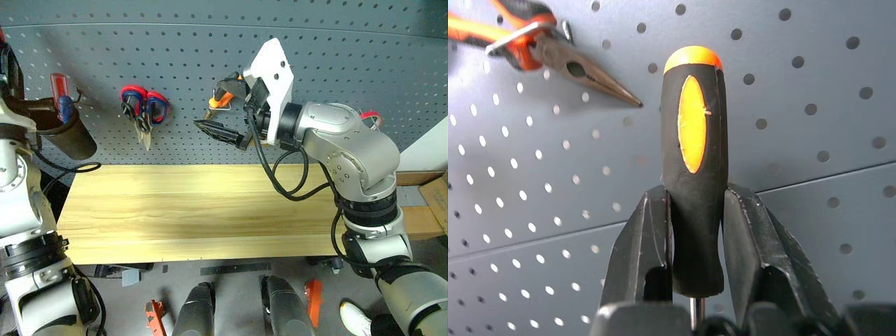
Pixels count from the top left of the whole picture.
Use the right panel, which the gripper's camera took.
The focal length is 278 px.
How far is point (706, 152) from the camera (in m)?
0.089
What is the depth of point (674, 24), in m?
0.165
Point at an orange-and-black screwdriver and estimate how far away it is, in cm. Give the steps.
Pixel: (692, 160)
Opposite edges: (665, 187), (726, 186)
Span in pixels = √((726 - 665)² + (187 - 186)²) = 61 px
Real span ≈ 2.0 cm
Depth = focal length × real span / span in pixels = 278 × 2.0 / 61 = 9.1 cm
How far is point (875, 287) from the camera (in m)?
0.156
